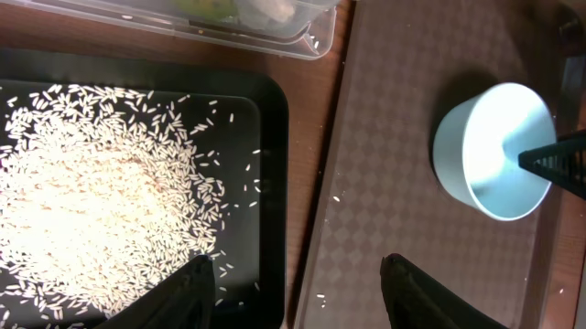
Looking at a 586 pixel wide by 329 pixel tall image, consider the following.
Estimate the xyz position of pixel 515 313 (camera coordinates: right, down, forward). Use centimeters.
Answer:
(25.5, 17.2, 33.9)

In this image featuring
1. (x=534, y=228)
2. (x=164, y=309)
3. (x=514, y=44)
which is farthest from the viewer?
(x=534, y=228)

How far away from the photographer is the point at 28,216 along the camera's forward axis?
18.8 cm

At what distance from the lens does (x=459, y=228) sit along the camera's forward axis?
0.305 m

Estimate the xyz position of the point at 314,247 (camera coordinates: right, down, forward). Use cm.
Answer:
(1.7, 7.0, 25.4)

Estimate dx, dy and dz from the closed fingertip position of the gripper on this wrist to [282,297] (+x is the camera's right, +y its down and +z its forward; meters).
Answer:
(-0.008, 0.061, 0.117)

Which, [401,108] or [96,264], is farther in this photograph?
[401,108]

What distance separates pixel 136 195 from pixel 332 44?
195 millimetres

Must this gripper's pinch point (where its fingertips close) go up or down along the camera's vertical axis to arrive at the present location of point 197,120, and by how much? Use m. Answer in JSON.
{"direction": "up", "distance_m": 0.067}

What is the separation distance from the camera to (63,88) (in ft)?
0.625

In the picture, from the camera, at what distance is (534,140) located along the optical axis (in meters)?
0.288

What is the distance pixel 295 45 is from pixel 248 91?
59 mm

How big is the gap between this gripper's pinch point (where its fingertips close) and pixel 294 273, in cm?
16.7

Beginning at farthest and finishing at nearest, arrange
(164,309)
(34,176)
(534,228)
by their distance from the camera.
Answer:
(534,228)
(34,176)
(164,309)

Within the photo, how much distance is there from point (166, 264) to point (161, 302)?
6.61 inches

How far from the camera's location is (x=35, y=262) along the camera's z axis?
19.0 cm

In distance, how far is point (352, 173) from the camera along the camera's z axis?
0.860 feet

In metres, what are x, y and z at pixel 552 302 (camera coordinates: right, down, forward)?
(0.318, 0.170, 0.363)

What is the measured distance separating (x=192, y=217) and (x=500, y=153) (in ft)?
0.999

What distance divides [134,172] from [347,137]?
169mm

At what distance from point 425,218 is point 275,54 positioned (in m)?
0.209

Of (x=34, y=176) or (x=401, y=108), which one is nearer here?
(x=34, y=176)

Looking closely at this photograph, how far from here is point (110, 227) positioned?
0.203 meters

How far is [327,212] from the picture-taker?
256 mm

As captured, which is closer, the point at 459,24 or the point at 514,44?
the point at 459,24

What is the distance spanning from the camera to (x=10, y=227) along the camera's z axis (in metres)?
0.185

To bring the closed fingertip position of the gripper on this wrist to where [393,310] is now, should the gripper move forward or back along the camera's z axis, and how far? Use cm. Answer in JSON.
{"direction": "back", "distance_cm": 1.9}
